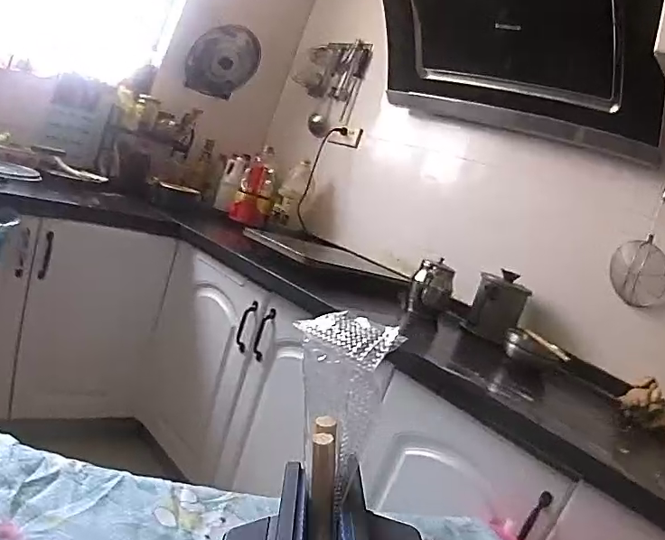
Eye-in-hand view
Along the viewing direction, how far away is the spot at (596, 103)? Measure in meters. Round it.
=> Somewhere near 1.22 meters.
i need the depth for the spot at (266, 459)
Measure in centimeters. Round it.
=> Depth: 120 centimeters.
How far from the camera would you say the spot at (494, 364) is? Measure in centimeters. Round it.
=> Its depth is about 104 centimeters.
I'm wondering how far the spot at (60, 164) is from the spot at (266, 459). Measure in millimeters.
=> Looks like 1136 millimeters.
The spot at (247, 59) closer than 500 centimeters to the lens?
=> yes
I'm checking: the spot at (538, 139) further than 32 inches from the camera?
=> yes
